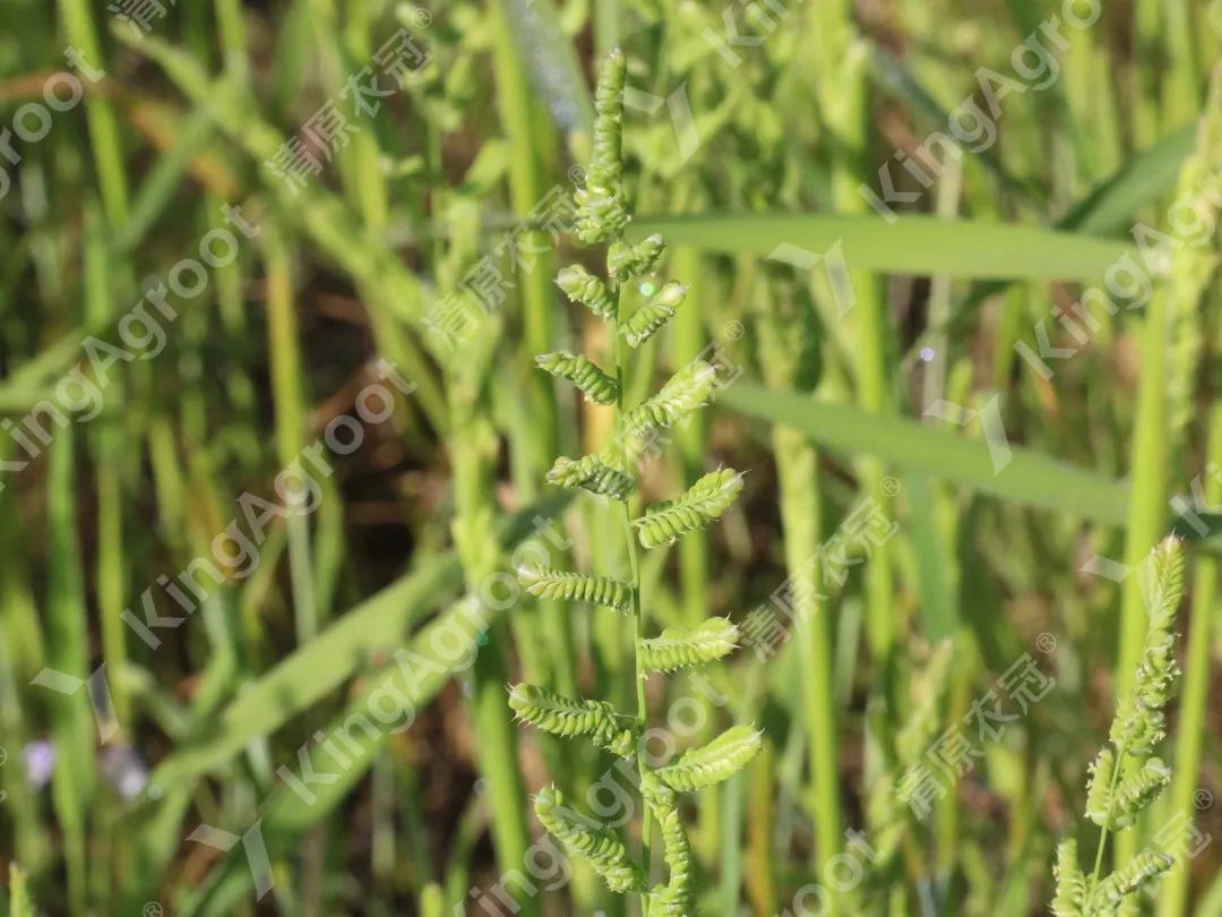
How much distance separates the camera from the green grass blade at pixel column 897, row 243 in m? -> 0.250 meters or so.
How far off is the green grass blade at pixel column 897, row 243 from the flowering spike at pixel column 605, row 161 in m? -> Looks like 0.087 meters.
Camera distance of the flowering spike at pixel column 605, row 161 in m? -> Roughly 0.169 meters.
